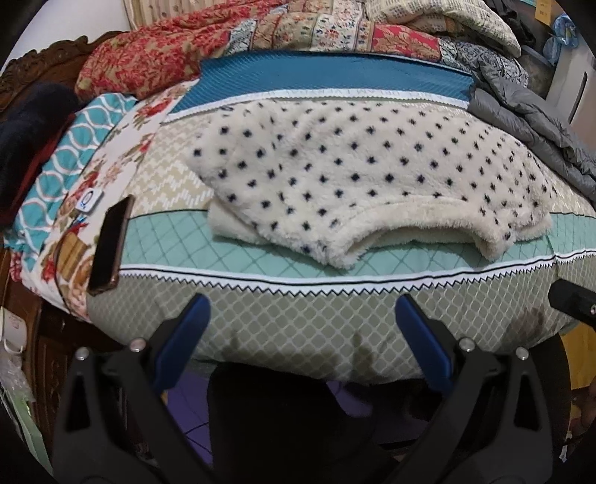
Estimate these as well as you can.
Question: I'd like the distance from the camera to the spot at pixel [311, 224]. In mm, please.
Answer: 237mm

Question: Is the spot at pixel [322, 197] more than 100mm from where the picture was taken? (yes/no)
Answer: yes

Question: Between the spot at pixel [365, 327] and the spot at pixel [288, 252], which is further from where the shot was taken?
Answer: the spot at pixel [288, 252]

Question: distance from camera to the spot at pixel [356, 244] (mm)?
Answer: 227mm

Question: Under 530mm from the camera, the spot at pixel [227, 201]? (yes/no)
Answer: yes

Question: Q: distance between the spot at pixel [311, 224] and the spot at pixel [322, 197] (mm)?
Answer: 33mm

Question: How far off is the spot at pixel [346, 294] from whoever took this picture (mm)?
Answer: 234mm

